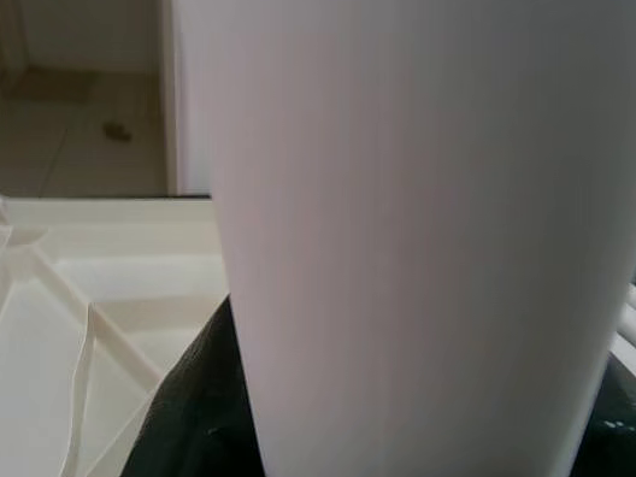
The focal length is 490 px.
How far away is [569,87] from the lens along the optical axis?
3.9 centimetres

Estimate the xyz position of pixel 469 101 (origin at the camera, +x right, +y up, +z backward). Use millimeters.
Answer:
(13, 11, -40)

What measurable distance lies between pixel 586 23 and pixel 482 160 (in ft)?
0.04

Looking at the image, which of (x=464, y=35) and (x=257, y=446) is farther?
(x=257, y=446)

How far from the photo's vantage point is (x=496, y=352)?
50 millimetres

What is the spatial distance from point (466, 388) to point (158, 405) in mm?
38

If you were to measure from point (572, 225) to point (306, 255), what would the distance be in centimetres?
2.6

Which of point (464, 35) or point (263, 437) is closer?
point (464, 35)

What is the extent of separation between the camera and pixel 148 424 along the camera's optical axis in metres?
0.06

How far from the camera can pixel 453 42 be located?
3.9cm

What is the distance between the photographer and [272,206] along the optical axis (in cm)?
5.1

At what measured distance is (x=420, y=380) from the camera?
53 mm

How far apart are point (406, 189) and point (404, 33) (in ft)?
0.04

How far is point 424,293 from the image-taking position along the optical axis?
0.05m

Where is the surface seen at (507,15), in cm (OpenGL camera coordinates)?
(1.5, 1.7, -3.7)

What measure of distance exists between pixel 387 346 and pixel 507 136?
0.080ft

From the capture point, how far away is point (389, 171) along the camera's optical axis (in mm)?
44

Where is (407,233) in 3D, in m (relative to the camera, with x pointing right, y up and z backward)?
(0.008, 0.001, -0.046)

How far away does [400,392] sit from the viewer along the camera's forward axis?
0.176 ft
